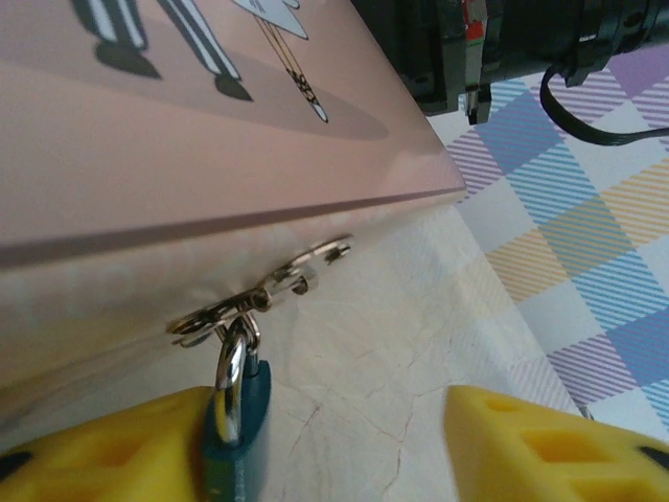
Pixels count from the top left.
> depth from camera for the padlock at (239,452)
2.8 in
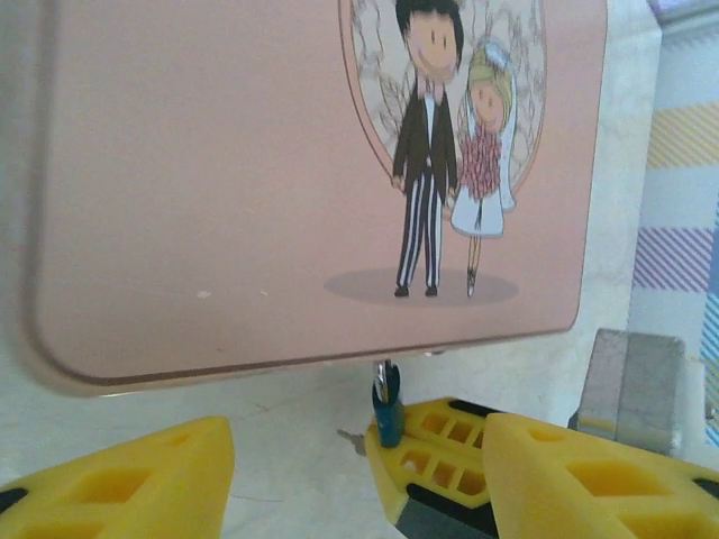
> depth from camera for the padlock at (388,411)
7.3 in
